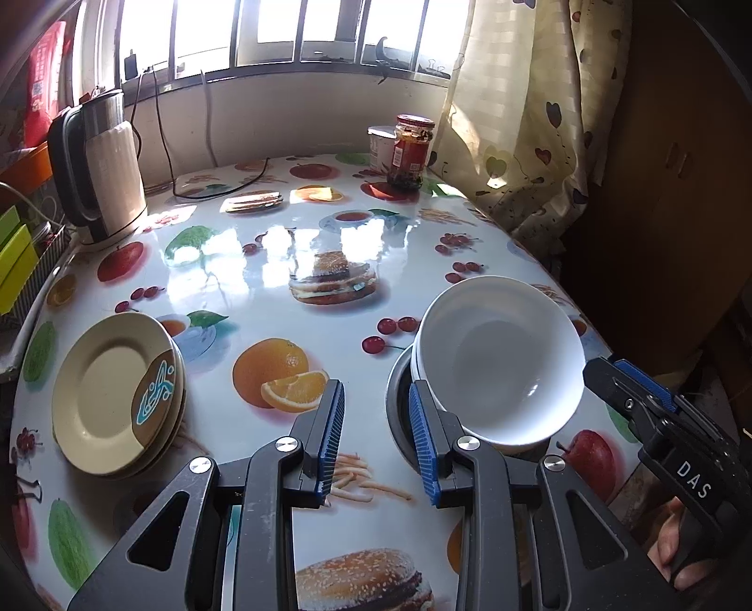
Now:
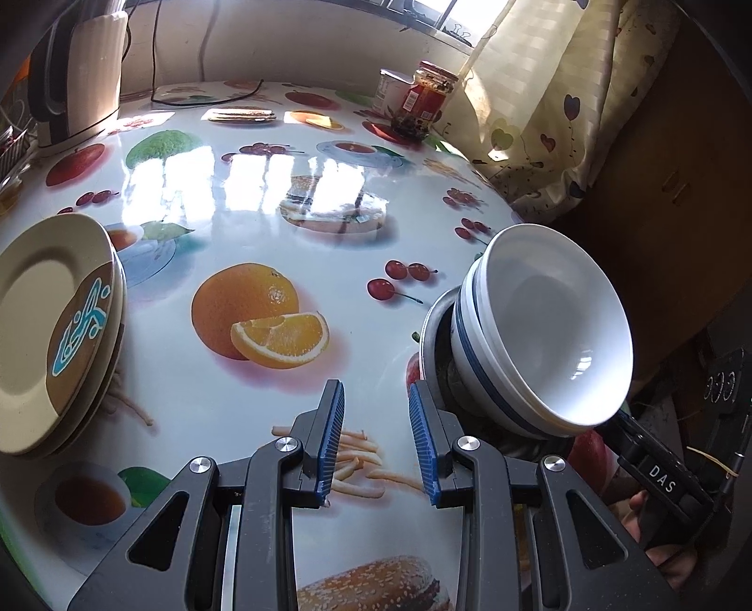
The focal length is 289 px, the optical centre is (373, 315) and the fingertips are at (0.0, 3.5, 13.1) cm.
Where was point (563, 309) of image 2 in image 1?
[521, 343]
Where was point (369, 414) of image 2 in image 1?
[361, 441]
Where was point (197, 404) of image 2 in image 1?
[240, 439]
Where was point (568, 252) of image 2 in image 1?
[522, 292]
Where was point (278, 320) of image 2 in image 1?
[294, 378]
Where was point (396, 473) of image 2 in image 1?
[383, 484]
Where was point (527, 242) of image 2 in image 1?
[479, 291]
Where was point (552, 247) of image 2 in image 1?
[506, 290]
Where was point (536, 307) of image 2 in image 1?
[492, 345]
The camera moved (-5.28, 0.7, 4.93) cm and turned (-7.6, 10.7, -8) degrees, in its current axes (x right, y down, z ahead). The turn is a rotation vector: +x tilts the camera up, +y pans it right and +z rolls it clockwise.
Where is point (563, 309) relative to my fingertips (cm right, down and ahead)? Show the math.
Match in image 1: (521, 343)
Lens distortion: too large to triangulate
Estimated depth ≈ 15.1 cm
Right of the camera ≈ 11.7 cm
Down from the camera ≈ -0.4 cm
Offset = (right, down, depth) - fingertips = (11.7, -0.4, 15.1) - (0.0, 3.5, 13.1) = (11.7, -3.9, 2.0) cm
Would closing now pinch that exact spot? no
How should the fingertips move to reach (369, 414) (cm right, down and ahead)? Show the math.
Match in image 1: (361, 441)
Lens distortion: small
Corrected for the turn = (361, 441) rotated by (7.6, -10.7, 8) degrees = (293, 394)
Disparity in x = 293 - 369 = -76 px
Pixels from centre = 293 - 373 = -80 px
Depth = (focal length * move right - pixels from centre * move ahead) / disparity = (289 * (-5.28) - (-80) * 4.93) / (-76) = (-1525.92 - (-394.4)) / (-76) = -1131.52 / (-76) = 14.9 cm
Right of the camera ≈ -0.2 cm
Down from the camera ≈ 5.4 cm
Offset = (right, down, depth) - fingertips = (-0.2, 5.4, 14.9) - (0.0, 3.5, 13.1) = (-0.2, 1.9, 1.8) cm
Would closing now pinch that exact spot? no
